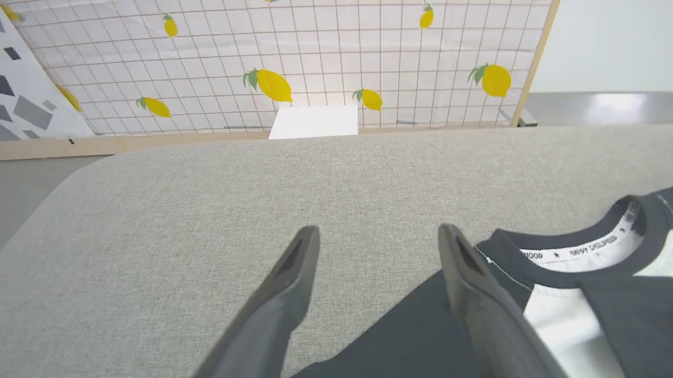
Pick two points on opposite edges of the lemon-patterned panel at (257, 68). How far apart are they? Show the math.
Actual size ≈ 125.6 cm
Opposite edges: (44, 68), (532, 68)
Apparent size = 532 - 44 = 488 px
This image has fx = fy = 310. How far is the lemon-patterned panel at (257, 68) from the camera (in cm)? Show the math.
Depth = focal length · actual size / apparent size = 310 · 125.6 / 488 = 79.8 cm
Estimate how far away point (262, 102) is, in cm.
84.2
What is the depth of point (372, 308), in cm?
21.2
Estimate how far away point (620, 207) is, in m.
0.252
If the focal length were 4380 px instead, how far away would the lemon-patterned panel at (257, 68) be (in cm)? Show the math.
Depth = focal length · actual size / apparent size = 4380 · 125.6 / 488 = 1127.3 cm
